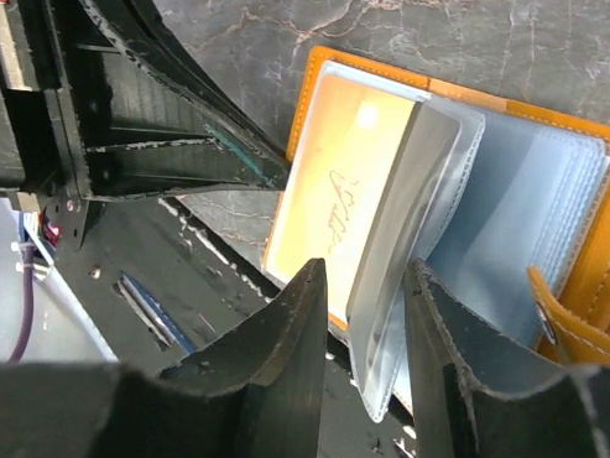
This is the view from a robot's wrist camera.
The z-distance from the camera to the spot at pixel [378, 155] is 7.4 inches.
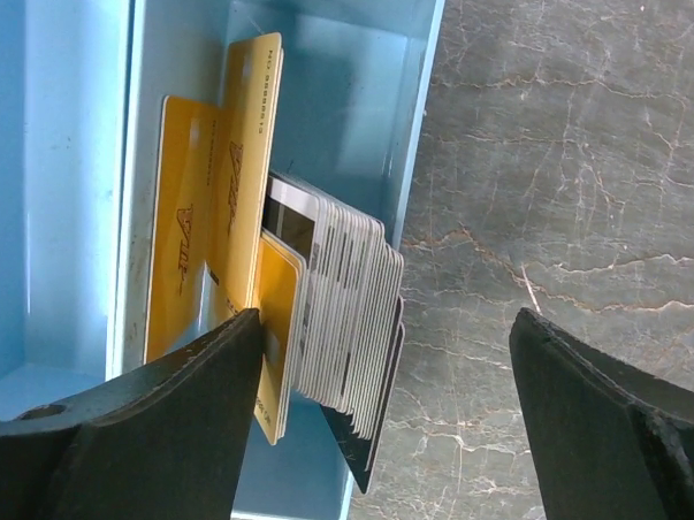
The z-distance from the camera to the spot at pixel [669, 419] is 2.5 inches.
